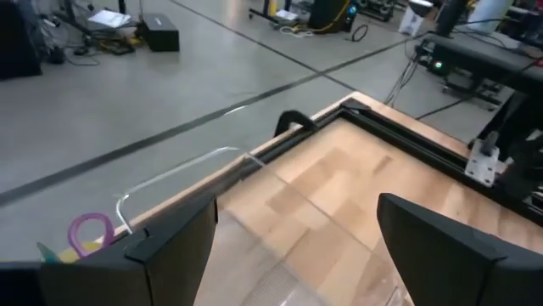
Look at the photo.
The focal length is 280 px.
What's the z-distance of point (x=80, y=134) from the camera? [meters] Roughly 1.678 m
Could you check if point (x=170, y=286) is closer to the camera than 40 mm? No
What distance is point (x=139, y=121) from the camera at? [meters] Roughly 1.881 m
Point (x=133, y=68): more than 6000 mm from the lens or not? No
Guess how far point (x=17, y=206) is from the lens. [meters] Roughly 1.246 m
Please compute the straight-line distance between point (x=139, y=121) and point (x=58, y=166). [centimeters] Roughly 56.3 cm
